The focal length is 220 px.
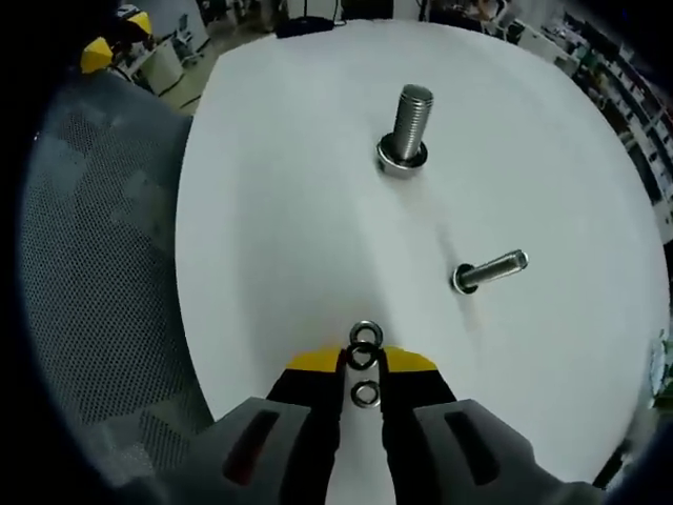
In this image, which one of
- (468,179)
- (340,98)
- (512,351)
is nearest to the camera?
(512,351)

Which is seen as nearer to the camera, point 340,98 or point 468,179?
point 468,179

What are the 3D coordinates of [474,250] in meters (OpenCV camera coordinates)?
(0.084, -0.002, 0.137)

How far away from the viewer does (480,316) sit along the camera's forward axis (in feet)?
0.41

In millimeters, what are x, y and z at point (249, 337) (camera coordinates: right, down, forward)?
(-65, 53, 124)

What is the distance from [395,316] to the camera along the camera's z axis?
0.13m

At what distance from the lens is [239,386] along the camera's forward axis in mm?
114

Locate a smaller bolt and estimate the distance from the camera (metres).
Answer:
(489, 271), 0.097 metres

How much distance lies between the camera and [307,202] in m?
0.15

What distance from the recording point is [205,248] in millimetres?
140

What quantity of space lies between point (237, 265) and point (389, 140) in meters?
0.13

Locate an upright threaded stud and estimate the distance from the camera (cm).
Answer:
[406,123], 11.1 cm

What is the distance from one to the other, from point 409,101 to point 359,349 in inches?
5.52

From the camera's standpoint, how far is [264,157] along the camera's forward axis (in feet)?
0.53

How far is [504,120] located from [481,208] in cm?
14.7

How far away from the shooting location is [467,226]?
14.2cm

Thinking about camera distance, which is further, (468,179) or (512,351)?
(468,179)

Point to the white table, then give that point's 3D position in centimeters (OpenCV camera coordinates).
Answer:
[273,221], at (-5.4, -2.2, 14.4)

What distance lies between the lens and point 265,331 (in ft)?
0.41

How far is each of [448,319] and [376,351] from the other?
0.161ft
